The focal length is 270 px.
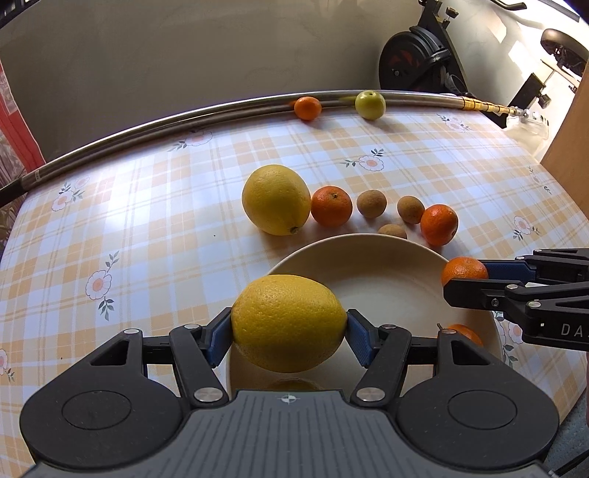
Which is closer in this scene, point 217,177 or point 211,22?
point 217,177

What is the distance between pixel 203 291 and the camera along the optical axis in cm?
21.1

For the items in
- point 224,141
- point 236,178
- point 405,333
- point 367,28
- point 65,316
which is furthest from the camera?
point 367,28

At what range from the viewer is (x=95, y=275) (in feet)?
0.705

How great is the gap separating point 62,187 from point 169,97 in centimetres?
107.0

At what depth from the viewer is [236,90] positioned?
3.941 ft

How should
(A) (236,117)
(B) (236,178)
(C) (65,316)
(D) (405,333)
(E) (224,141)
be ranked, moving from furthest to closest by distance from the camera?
(A) (236,117), (E) (224,141), (B) (236,178), (C) (65,316), (D) (405,333)

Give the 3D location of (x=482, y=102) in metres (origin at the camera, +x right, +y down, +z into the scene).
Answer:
(0.439, -0.335, 0.449)

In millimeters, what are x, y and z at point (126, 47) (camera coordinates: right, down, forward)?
(-729, -893, 813)

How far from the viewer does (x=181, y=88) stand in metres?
1.093

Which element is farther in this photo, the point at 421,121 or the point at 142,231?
the point at 421,121

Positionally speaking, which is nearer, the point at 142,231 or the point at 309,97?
the point at 142,231

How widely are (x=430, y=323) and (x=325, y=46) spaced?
4.704 feet

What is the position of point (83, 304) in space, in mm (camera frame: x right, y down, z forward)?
(-189, 51, 196)

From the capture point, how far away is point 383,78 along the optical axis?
1180mm

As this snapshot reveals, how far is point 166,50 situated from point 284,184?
4.018 feet

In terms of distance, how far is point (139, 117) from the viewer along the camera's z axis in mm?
1121

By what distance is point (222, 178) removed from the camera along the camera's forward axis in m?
0.288

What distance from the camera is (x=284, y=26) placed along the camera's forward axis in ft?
3.236

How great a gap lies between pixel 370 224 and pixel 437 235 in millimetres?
64

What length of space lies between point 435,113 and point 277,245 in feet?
1.343

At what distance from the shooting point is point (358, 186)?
11.17 inches

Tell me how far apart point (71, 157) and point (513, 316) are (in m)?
0.521
